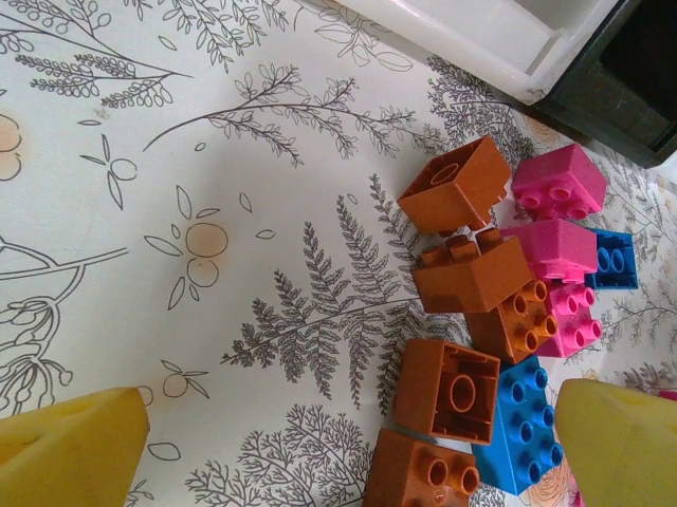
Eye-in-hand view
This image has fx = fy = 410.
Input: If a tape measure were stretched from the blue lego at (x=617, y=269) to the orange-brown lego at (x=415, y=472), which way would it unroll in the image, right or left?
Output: left
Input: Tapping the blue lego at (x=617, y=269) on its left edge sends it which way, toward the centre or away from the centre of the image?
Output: away from the centre
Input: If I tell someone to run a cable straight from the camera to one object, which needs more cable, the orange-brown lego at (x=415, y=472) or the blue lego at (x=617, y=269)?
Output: the blue lego
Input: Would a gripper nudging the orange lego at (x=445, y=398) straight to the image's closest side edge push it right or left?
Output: right
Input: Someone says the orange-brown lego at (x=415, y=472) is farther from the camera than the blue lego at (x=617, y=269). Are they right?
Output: no
